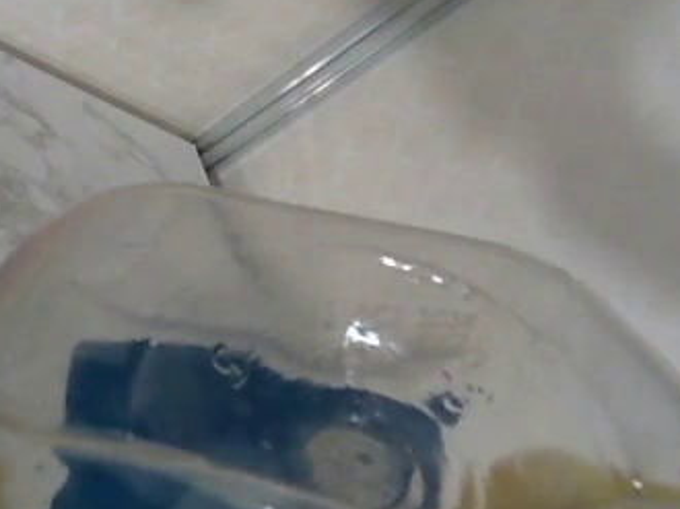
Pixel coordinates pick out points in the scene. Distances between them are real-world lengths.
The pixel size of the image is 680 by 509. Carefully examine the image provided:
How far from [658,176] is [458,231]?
167 millimetres

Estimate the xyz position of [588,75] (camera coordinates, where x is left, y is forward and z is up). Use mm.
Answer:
(-208, 711, 152)

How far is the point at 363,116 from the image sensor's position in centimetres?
80.3

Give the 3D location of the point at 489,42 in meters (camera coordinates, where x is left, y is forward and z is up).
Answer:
(-0.135, 0.757, 0.194)

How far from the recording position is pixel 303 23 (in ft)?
2.461

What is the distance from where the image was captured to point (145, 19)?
2.145 ft

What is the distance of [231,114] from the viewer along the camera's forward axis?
2.727ft

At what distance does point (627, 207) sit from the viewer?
679 mm

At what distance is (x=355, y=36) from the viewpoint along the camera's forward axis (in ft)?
2.584

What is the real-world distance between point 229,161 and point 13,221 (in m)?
0.372

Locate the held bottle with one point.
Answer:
(330,458)

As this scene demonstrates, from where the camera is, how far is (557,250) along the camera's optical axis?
698mm

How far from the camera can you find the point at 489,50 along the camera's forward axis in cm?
75.5

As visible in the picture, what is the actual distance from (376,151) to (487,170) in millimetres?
113

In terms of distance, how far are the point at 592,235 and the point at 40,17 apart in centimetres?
47.6
